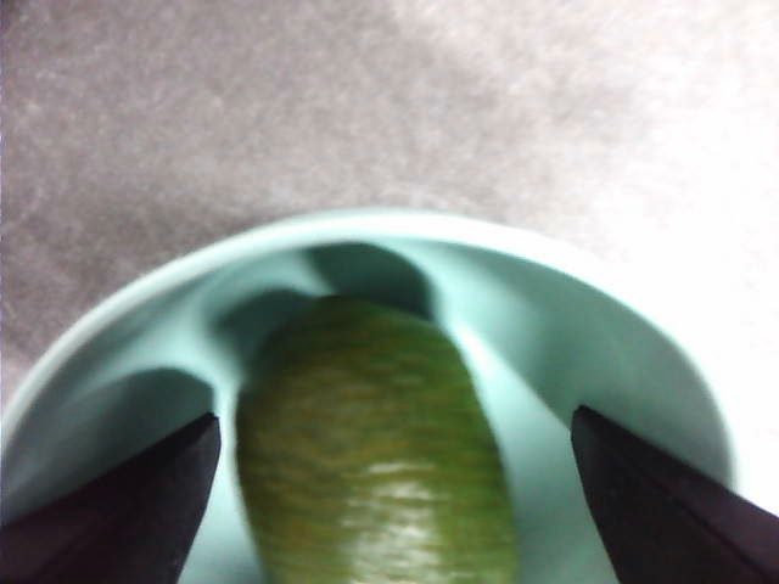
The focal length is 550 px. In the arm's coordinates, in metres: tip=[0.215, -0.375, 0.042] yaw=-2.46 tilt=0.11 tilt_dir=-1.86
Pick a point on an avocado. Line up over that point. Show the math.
Avocado: at (371, 458)
Where the gripper would land: (402, 425)
Gap right in the image ~ -0.008 m
Gap up in the image ~ 0.009 m, ignoring height (the point only appears below the landing spot because of the viewpoint)
Image right, in the arm's axes = (cos(yaw), sin(yaw)) = (cos(-2.46), sin(-2.46)) = (-0.777, -0.630)
Image up, in the arm's axes = (-sin(yaw), cos(yaw)) = (0.630, -0.777)
Move = gap right * image right + gap up * image up = -0.008 * (-0.777, -0.630) + 0.009 * (0.630, -0.777) = (0.012, -0.002) m
Target = tip + move = (0.215, -0.375) + (0.012, -0.002) = (0.227, -0.377) m
Distance to move = sqrt(0.012**2 + (-0.002)**2) = 0.012 m
Lined up already (within 0.02 m)? 0.012 < 0.02, so yes
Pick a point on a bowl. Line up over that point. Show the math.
Bowl: at (146, 303)
Where the gripper would land: (402, 425)
Gap right in the image ~ -0.054 m
Gap up in the image ~ 0.027 m
Image right, in the arm's axes = (cos(yaw), sin(yaw)) = (cos(-2.46), sin(-2.46)) = (-0.777, -0.630)
Image up, in the arm's axes = (-sin(yaw), cos(yaw)) = (0.630, -0.777)
Move = gap right * image right + gap up * image up = -0.054 * (-0.777, -0.630) + 0.027 * (0.630, -0.777) = (0.059, 0.013) m
Target = tip + move = (0.215, -0.375) + (0.059, 0.013) = (0.274, -0.362) m
Distance to move = sqrt(0.059**2 + 0.013**2) = 0.060 m
Lined up already (within 0.02 m)? 0.060 >= 0.02, so no
